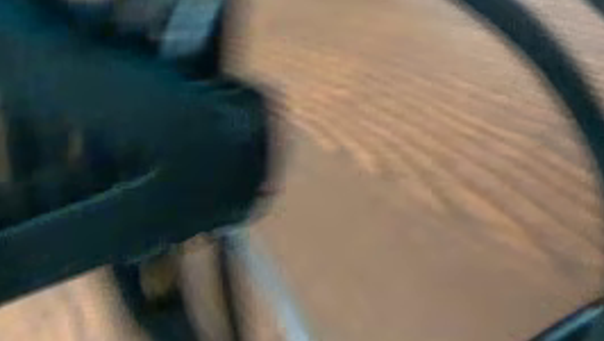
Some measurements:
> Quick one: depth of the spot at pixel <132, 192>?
Approximately 0.098 meters.
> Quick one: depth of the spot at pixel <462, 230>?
Approximately 0.430 meters.
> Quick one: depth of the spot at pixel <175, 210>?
Approximately 0.098 meters.
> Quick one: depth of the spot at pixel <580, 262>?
Approximately 0.365 meters.
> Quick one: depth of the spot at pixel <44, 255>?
Approximately 0.100 meters.
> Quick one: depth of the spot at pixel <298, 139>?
Approximately 0.610 meters.
